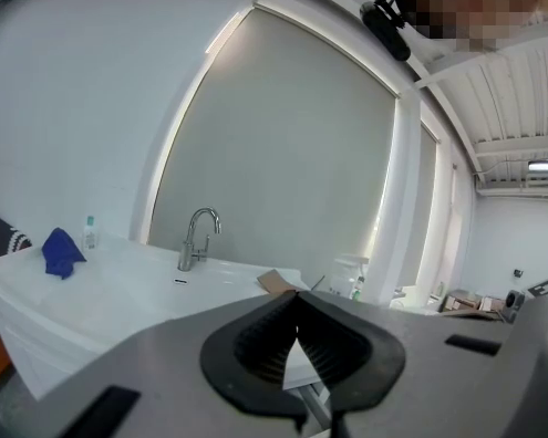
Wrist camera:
Q: The point at column 366, row 94 farther than the point at column 308, row 77 by?
A: 184 millimetres
Q: What depth does the camera see the point at column 206, row 303 at?
A: 518 millimetres
Q: Camera distance of the point at column 267, row 56?
A: 846 millimetres
Q: Would you say the point at column 162, row 306 lies more than 960 millimetres from where the camera is?
A: no
